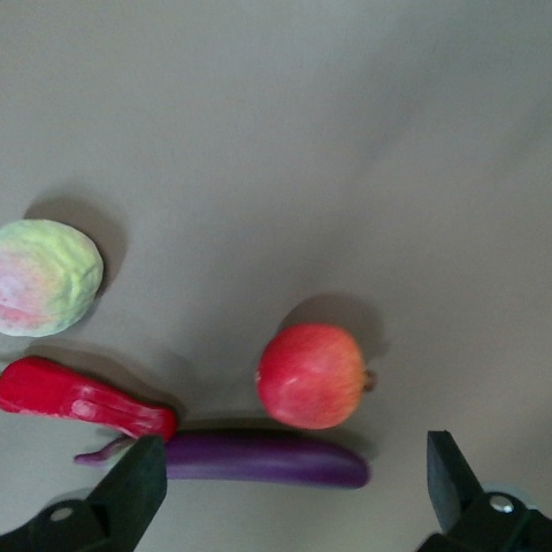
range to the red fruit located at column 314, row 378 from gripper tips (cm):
14
